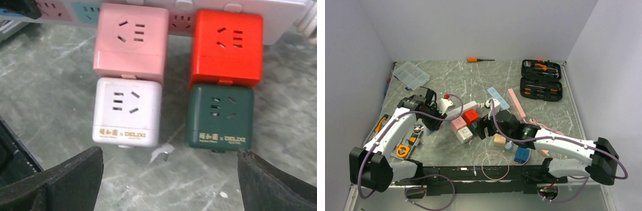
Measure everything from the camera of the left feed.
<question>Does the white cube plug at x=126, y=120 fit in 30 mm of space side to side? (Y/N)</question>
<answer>N.</answer>
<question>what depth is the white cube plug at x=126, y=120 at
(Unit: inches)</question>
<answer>9 in.</answer>
